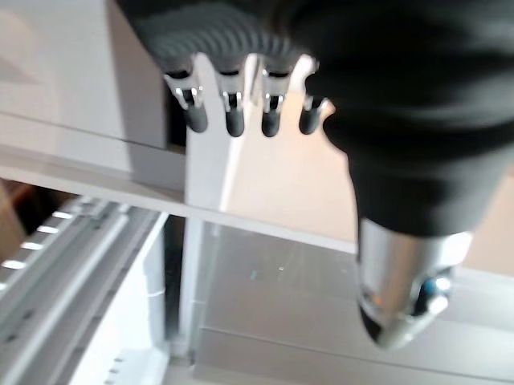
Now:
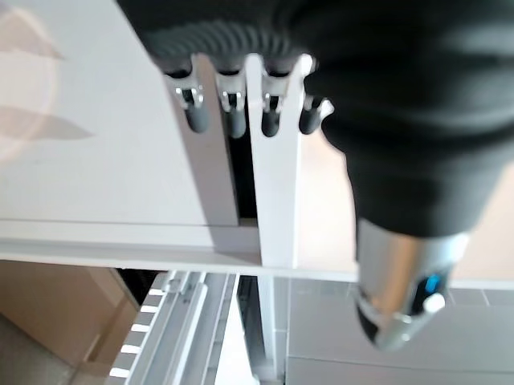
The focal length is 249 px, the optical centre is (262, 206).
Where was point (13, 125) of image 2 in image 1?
out of view
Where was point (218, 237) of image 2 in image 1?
[138, 160]
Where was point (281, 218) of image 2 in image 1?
[217, 142]
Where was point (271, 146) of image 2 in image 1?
hidden
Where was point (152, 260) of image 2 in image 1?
[44, 174]
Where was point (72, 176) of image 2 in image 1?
out of view
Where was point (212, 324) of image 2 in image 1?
[114, 269]
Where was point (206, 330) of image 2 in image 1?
[105, 274]
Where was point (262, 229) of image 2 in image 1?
[192, 154]
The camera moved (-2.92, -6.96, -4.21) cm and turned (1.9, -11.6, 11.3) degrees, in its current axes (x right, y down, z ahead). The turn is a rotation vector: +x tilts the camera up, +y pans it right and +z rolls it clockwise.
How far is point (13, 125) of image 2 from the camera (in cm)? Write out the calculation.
Same point in image 1: out of view, so can't triangulate
Estimated depth ≈ 28.6 cm
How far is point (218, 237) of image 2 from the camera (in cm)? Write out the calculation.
Same point in image 1: (138, 160)
Lens distortion: small
With the camera's turn undone = (138, 160) rotated by (-1.9, 11.6, -11.3) degrees = (191, 190)
Shift in y = 190 - 237 = -47 px
Pixels from centre = 190 - 206 = -16 px
Depth = (focal length · move down - pixels from centre · move ahead) / shift = (249 · (-6.96) - (-16) · (-4.21)) / (-47) = (-1733.04 - 67.36) / (-47) = -1800.4 / (-47) = 38.3 cm
